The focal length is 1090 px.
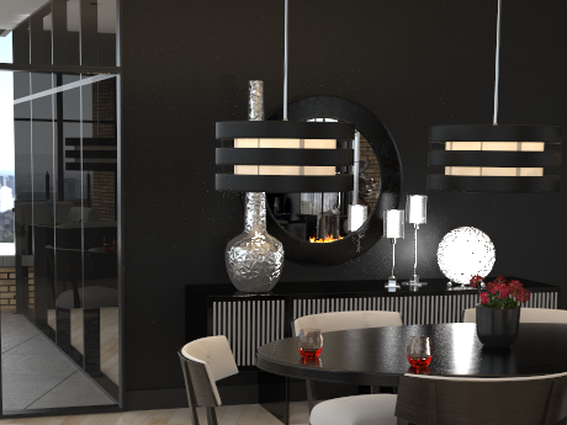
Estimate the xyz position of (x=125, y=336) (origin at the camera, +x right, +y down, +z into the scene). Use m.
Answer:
(-0.96, 0.75, 6.52)

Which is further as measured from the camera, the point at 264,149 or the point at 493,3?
the point at 493,3

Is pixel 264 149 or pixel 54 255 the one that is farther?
pixel 54 255

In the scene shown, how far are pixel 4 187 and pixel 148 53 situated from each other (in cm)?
115

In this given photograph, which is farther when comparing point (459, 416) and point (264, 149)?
point (264, 149)

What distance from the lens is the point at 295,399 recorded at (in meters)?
6.85

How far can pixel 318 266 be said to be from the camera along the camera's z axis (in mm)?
6843

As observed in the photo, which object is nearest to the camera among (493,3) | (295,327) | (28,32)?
(295,327)

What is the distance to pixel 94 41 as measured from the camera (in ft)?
20.9

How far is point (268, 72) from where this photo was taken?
6.70 meters

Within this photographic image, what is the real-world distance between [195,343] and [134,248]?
88.7 inches

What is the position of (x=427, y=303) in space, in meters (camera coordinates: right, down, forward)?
(0.85, 0.54, 6.45)

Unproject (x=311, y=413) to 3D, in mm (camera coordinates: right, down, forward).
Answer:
(128, 928, 4975)

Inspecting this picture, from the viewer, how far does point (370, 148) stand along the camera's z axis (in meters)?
6.92

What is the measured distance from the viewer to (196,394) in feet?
13.1

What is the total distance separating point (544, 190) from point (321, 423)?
1442 millimetres

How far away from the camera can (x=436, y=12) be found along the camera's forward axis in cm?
702

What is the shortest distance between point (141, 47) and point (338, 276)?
187 centimetres

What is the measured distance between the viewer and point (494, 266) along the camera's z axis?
7.25 metres

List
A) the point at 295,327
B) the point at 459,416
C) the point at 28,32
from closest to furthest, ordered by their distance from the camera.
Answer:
1. the point at 459,416
2. the point at 295,327
3. the point at 28,32

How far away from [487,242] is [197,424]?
3.06 metres

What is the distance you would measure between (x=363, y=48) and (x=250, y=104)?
995 millimetres

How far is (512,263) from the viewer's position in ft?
23.9
